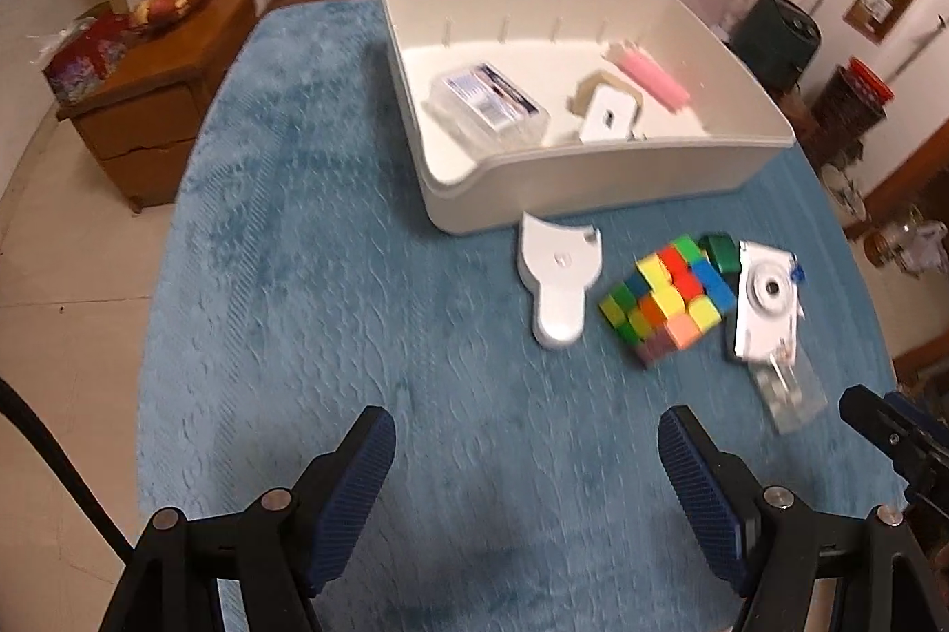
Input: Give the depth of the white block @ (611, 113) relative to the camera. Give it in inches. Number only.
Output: 10.8
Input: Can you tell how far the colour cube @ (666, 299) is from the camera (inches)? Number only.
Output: 8.9
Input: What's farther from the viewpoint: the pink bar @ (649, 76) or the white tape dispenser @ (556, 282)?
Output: pink bar
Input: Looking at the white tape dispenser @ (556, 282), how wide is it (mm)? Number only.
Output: 45
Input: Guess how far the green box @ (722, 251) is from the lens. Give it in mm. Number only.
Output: 277
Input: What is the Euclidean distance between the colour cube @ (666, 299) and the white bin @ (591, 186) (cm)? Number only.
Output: 9.2
